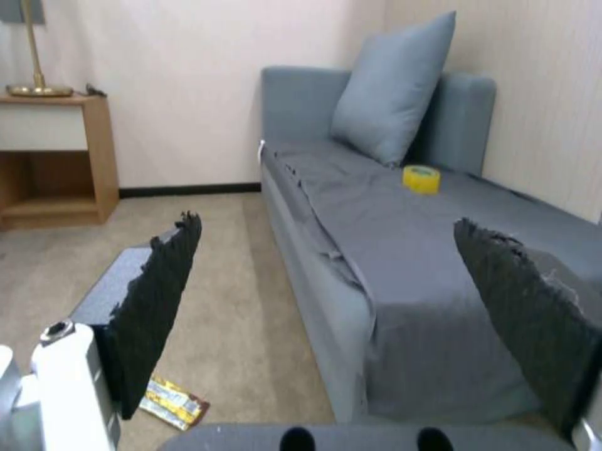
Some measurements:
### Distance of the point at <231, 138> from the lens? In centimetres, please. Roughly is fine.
About 186 centimetres from the camera.

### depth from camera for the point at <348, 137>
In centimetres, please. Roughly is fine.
About 154 centimetres from the camera.

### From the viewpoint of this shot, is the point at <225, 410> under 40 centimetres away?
no

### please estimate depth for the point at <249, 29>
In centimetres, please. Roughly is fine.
About 174 centimetres.

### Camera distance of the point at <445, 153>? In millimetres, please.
The camera is 1253 millimetres from the point at <445, 153>.

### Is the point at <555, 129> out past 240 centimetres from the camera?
no

